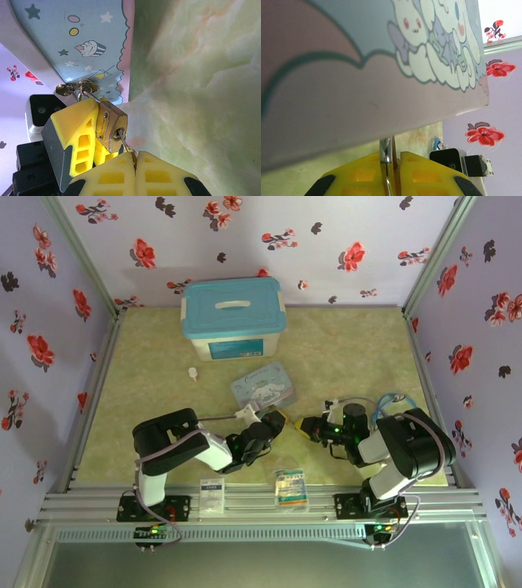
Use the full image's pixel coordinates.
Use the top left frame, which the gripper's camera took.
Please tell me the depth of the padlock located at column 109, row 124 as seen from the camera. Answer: Approx. 107 mm.
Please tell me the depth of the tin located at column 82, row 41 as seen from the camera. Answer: Approx. 102 mm.
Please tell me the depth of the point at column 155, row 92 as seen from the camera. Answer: Approx. 149 mm.
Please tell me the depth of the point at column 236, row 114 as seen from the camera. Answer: Approx. 74 mm.
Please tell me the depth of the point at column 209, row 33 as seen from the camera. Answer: Approx. 83 mm.
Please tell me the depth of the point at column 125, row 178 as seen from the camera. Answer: Approx. 65 mm.
